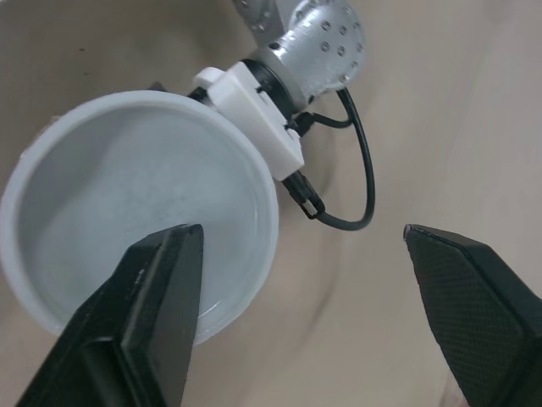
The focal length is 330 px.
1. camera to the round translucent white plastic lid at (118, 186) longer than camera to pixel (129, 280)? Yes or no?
yes
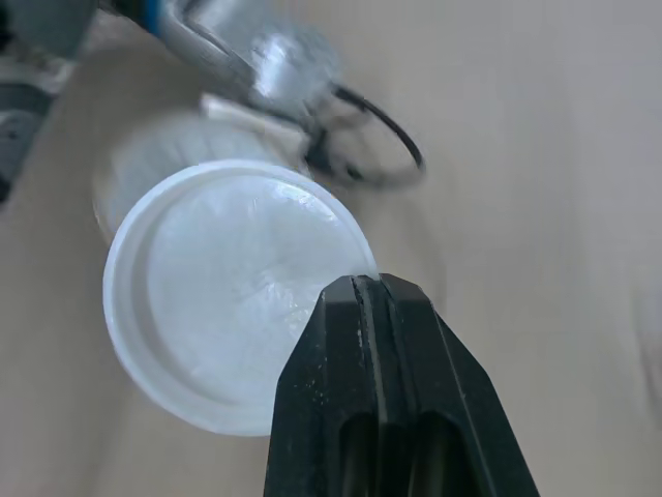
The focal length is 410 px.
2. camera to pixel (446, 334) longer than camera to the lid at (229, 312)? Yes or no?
no
